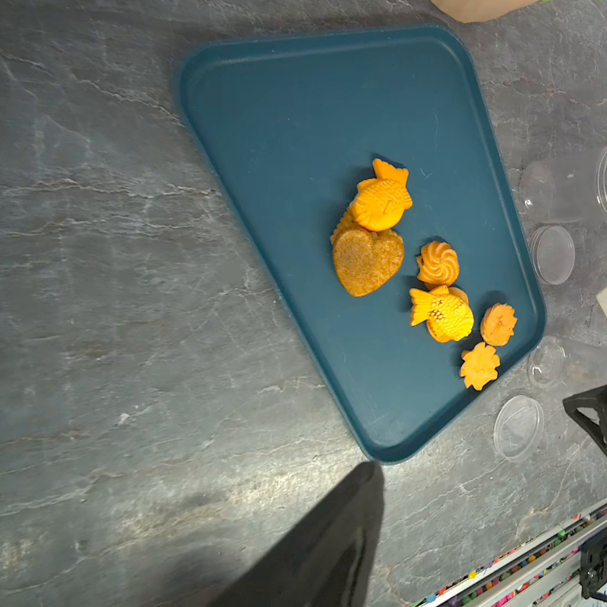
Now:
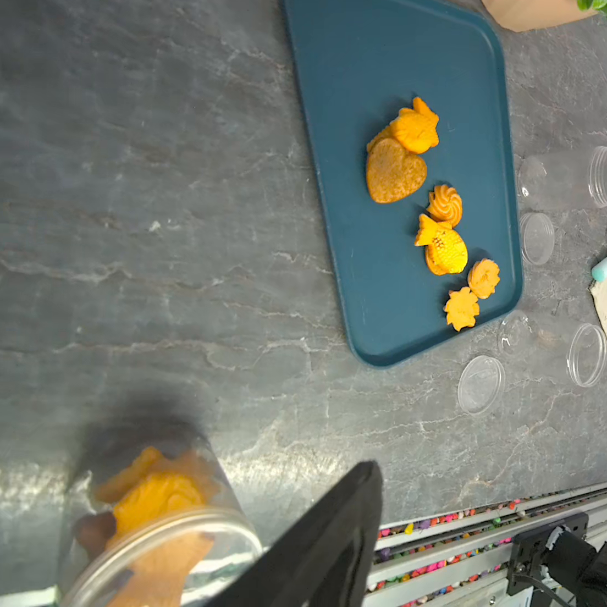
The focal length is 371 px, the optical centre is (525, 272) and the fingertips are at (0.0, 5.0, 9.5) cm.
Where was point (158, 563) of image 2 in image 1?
out of view
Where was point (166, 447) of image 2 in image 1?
out of view
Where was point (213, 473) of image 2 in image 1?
out of view
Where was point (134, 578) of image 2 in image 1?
out of view
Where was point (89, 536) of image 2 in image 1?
out of view
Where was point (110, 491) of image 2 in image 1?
out of view
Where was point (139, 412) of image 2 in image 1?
[169, 589]
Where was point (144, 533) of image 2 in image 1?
out of view
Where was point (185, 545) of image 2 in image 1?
out of view
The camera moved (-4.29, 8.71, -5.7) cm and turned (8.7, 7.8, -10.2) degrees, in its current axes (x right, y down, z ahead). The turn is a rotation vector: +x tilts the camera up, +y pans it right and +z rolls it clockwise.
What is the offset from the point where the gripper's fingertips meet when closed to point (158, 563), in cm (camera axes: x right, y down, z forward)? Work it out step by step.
Same point in image 1: out of view, so can't triangulate
Depth by eye ~ 15.5 cm
Right of the camera ~ -15.5 cm
Down from the camera ~ 11.4 cm
Offset = (right, down, depth) - fingertips = (-15.5, 11.4, 15.5) - (0.0, 5.0, 9.5) = (-15.5, 6.4, 6.0) cm
Between the fingers? no
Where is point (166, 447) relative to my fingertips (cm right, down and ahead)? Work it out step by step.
Same point in image 1: out of view, so can't triangulate
Depth by eye ~ 21.7 cm
Right of the camera ~ -21.1 cm
Down from the camera ~ 9.6 cm
Offset = (right, down, depth) - fingertips = (-21.1, 9.6, 21.7) - (0.0, 5.0, 9.5) = (-21.1, 4.6, 12.2) cm
Between the fingers? no
